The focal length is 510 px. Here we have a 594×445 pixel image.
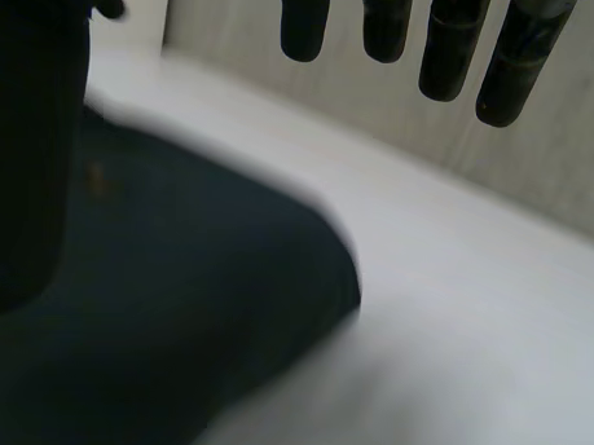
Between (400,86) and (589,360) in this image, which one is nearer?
(589,360)

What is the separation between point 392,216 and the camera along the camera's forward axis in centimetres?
52.1

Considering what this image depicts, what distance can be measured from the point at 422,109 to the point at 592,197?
8.66 inches

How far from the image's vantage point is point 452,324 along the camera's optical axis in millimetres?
394

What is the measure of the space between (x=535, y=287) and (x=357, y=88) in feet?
1.202

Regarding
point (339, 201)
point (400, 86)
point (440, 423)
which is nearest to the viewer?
point (440, 423)

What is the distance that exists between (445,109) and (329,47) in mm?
192

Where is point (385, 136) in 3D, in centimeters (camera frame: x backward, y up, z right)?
(-68.9, 11.5, 11.7)

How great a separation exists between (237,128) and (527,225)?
35.7cm

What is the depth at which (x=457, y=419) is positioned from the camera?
30.5cm

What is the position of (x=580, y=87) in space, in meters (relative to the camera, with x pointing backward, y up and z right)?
(-0.542, 0.142, 0.297)

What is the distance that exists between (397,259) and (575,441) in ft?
0.643

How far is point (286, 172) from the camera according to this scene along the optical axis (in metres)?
0.555

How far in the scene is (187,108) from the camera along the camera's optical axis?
2.178 feet

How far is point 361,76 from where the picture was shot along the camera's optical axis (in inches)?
27.43

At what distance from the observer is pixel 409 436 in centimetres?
28.2

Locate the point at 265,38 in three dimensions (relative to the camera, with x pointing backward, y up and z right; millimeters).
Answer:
(-783, 281, -48)

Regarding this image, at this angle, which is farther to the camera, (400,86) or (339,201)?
(400,86)

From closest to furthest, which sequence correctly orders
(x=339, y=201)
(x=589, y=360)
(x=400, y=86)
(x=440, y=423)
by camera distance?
(x=440, y=423) < (x=589, y=360) < (x=339, y=201) < (x=400, y=86)

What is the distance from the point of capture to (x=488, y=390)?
0.337 metres

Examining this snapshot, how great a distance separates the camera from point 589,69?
1.752ft

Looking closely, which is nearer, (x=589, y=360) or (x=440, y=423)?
(x=440, y=423)

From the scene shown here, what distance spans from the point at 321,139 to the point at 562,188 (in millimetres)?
290
